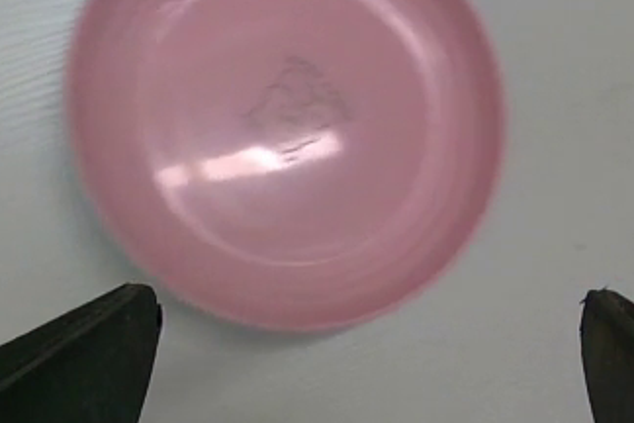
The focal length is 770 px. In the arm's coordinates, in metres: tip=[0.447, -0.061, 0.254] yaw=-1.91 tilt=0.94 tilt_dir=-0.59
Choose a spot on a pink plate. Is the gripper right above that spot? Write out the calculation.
Pink plate: at (286, 104)
Going straight down, the gripper lands at: (231, 264)
Error right in the image ≈ 0.027 m
Error up in the image ≈ 0.076 m
Image right, in the arm's axes = (cos(yaw), sin(yaw)) = (cos(-1.91), sin(-1.91)) = (-0.333, -0.943)
Image up, in the arm's axes = (-sin(yaw), cos(yaw)) = (0.943, -0.333)
Move = error right × image right + error up × image up = 0.027 × (-0.333, -0.943) + 0.076 × (0.943, -0.333) = (0.063, -0.051) m
New position = tip + move = (0.447, -0.061) + (0.063, -0.051) = (0.510, -0.112) m
Length of the move = √(0.063² + (-0.051)²) = 0.081 m
Lined up (within 0.02 m)? 0.081 ≥ 0.02, so no
